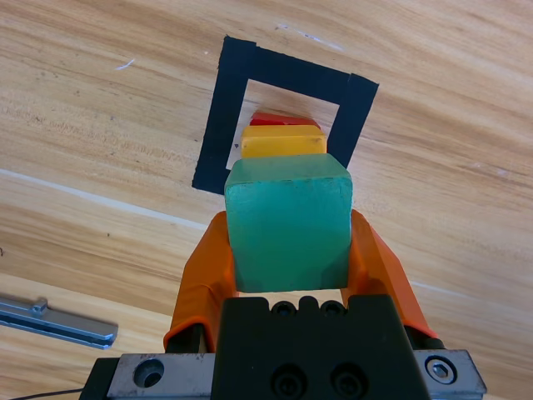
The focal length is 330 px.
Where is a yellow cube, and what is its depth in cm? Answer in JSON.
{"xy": [261, 141], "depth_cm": 14.9}
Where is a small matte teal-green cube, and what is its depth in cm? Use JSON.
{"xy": [287, 203], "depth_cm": 11.1}
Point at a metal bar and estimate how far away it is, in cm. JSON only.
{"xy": [36, 318], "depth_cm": 26.5}
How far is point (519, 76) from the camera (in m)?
0.21
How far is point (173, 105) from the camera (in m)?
0.22
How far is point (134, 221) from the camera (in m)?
0.25
